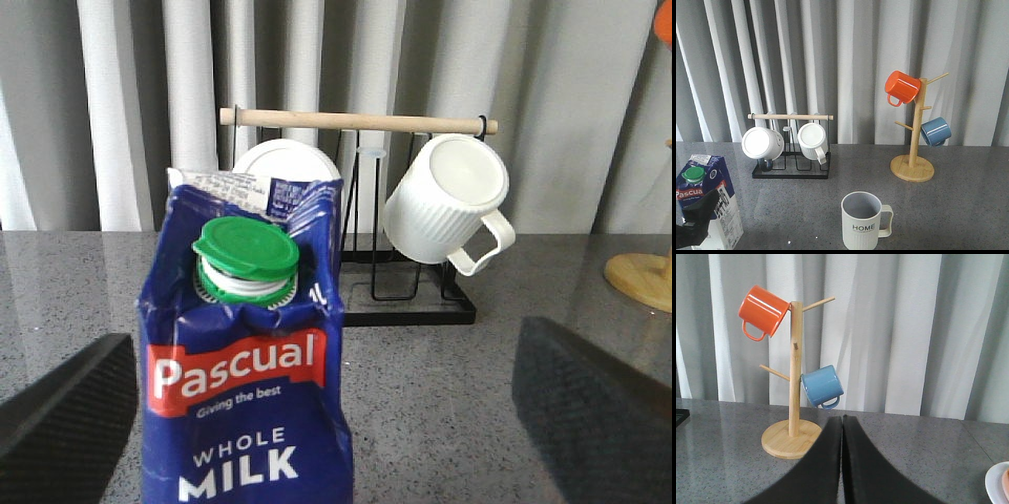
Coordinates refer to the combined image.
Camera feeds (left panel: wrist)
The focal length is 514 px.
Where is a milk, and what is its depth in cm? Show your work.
Position in the image: (247, 411)
Endpoints: (140, 347), (340, 342)
Apparent size = √((340 − 140)² + (347 − 342)²) = 200 px
Physical size ≈ 5.5 cm
Depth = focal length × physical size / apparent size = 514 × 5.5 / 200 = 14.1 cm
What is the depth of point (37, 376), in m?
0.377
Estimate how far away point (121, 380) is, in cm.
8.9
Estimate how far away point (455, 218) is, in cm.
40.4
